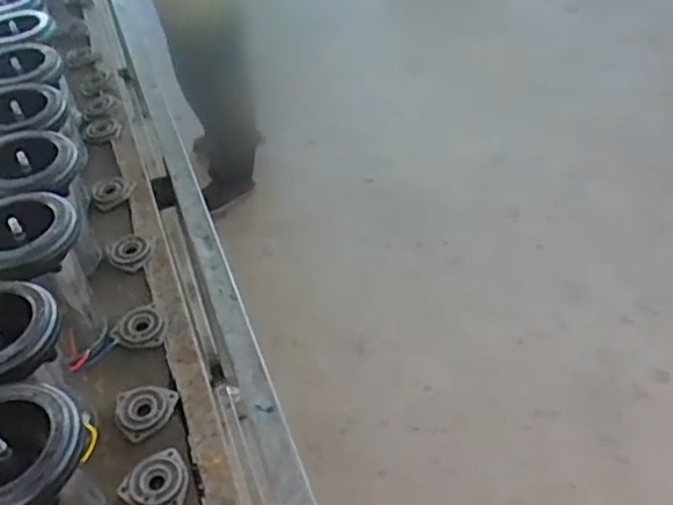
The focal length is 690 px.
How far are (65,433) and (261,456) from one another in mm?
237

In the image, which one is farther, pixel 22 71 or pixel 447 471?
pixel 447 471

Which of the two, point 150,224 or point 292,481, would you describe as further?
point 150,224

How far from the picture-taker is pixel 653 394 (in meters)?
1.849

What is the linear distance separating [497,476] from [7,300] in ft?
4.235

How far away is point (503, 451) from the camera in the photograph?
1.690 m

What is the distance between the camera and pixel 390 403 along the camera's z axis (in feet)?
5.783

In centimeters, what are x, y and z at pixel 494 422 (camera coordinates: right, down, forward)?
(39.8, 42.9, 175.4)

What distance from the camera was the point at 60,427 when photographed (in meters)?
0.552

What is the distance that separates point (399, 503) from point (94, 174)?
99.3 cm

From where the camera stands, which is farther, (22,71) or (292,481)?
(22,71)

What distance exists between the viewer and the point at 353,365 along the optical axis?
181.9cm

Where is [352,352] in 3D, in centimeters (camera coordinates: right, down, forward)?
(4.3, 26.5, 183.6)

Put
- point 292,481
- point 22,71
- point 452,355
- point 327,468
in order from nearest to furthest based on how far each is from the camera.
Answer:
point 292,481 → point 22,71 → point 327,468 → point 452,355

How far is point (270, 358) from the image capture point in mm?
1785

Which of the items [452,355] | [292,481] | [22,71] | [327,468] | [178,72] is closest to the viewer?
[292,481]

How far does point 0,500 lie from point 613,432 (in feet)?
5.206

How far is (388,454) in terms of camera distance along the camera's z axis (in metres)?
1.685

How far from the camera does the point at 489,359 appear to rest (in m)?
1.903

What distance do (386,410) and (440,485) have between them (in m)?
0.226

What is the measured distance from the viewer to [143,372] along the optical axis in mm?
824

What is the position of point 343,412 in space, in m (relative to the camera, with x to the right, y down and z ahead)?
(0.017, 0.400, 1.728)

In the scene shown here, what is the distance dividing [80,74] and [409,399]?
42.73 inches
